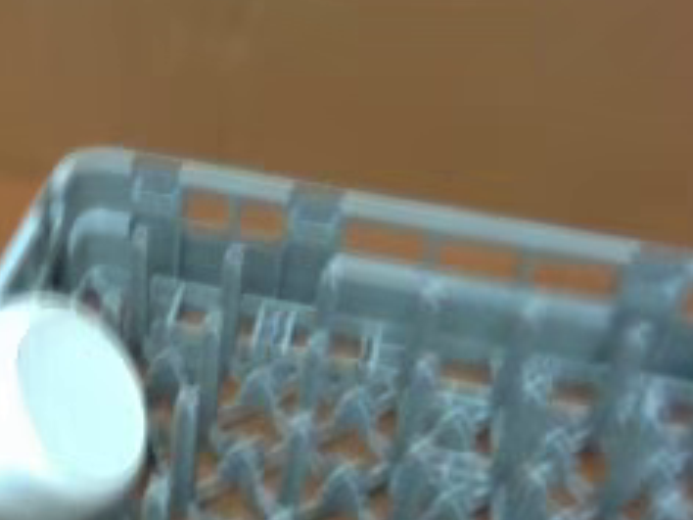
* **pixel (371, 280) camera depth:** 58 centimetres
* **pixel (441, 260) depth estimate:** 57 centimetres
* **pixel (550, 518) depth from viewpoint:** 50 centimetres
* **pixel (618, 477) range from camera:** 52 centimetres
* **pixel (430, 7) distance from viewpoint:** 60 centimetres
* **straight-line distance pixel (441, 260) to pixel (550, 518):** 15 centimetres
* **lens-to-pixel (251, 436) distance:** 53 centimetres
